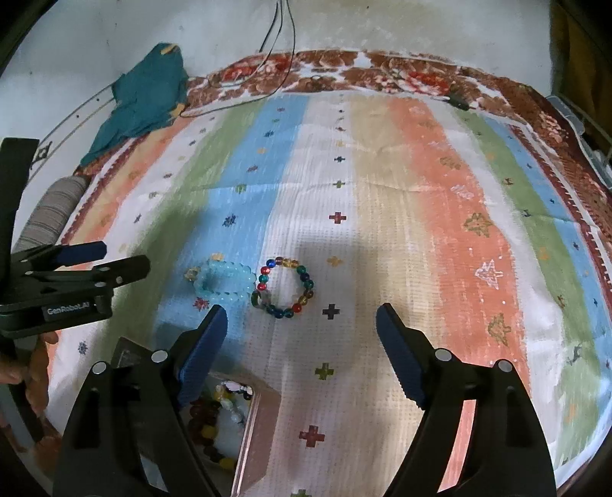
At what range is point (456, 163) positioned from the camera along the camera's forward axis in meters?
0.321

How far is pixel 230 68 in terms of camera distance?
71.1 centimetres

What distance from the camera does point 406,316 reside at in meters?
0.204

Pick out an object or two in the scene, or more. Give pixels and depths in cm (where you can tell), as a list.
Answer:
- small box (253,424): 11.2 cm
- pale blue bead bracelet (224,283)
- multicoloured bead bracelet (285,289)

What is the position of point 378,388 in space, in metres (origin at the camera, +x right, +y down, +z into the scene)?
(0.061, 0.117, 0.167)

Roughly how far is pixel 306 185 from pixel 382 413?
286 millimetres

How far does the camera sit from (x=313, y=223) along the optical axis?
27.6 cm

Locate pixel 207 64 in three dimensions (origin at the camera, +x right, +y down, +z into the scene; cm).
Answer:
(-42.5, -80.2, 71.5)

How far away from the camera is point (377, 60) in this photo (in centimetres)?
58.1

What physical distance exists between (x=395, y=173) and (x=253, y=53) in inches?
33.32

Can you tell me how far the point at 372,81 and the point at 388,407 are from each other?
0.770 metres

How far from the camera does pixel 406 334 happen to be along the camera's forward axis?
8.6 centimetres

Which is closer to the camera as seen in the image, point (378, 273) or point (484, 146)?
point (378, 273)

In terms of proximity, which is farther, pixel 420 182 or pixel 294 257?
pixel 420 182

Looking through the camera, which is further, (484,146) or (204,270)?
(484,146)

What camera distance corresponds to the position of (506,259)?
0.715 ft

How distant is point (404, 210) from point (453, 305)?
130 mm

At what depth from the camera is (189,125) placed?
0.535 metres
